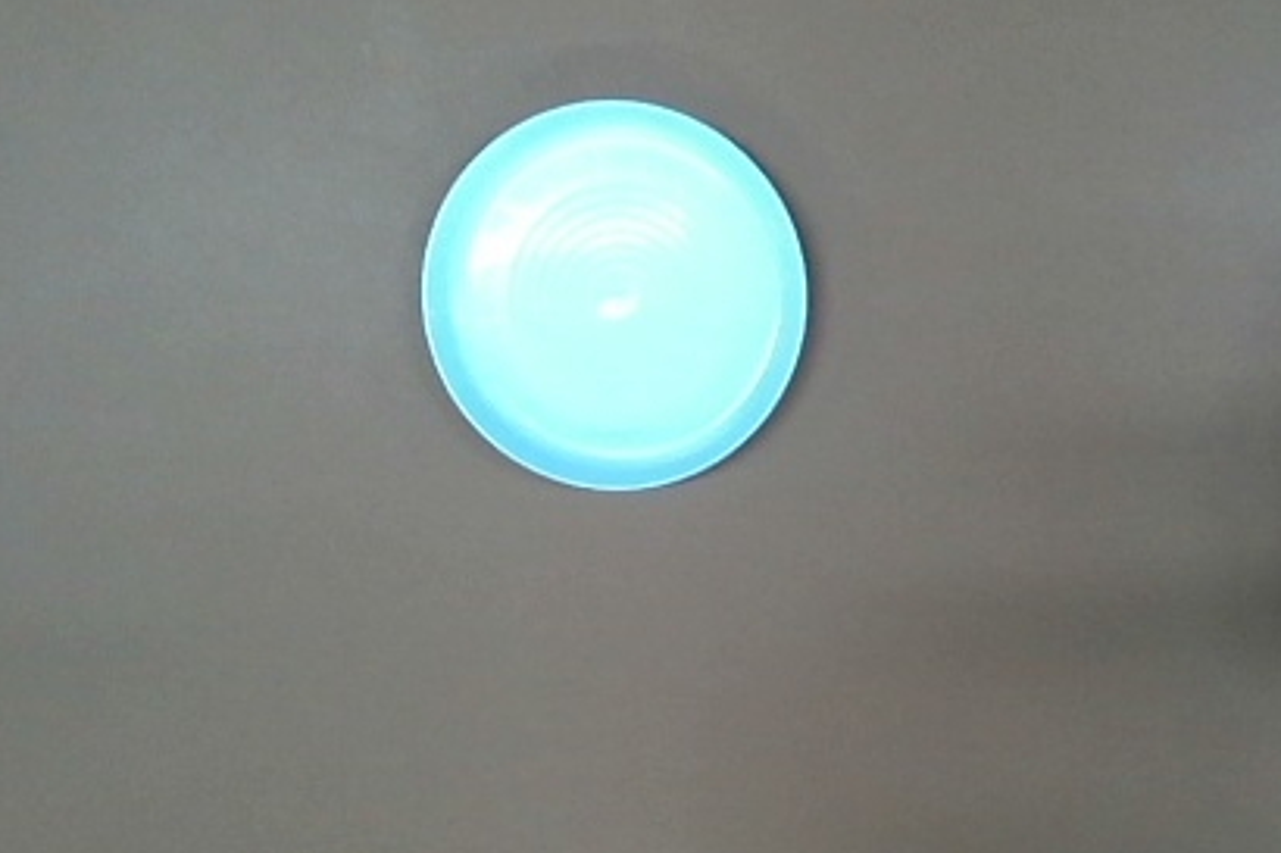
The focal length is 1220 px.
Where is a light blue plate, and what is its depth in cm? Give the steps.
Location: (613, 270)
Edge pixels: (613, 101), (613, 488)
Size in the image = 488 - 101 = 387 px
True size ~ 18.5 cm
Distance from the camera = focal length * true size / size in the image = 1220 * 18.5 / 387 = 58.3 cm
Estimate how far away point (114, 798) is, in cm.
64.1
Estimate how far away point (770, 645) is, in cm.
62.4
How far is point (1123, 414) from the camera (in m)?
0.604
